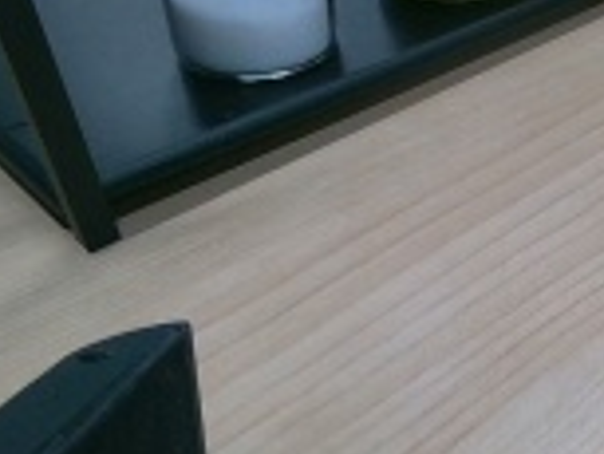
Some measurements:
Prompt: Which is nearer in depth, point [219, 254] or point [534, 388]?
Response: point [534, 388]

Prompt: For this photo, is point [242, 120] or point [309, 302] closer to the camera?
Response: point [309, 302]

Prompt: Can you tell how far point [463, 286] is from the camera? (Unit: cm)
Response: 22.3 centimetres

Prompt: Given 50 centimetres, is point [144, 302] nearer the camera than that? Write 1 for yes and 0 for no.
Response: 1

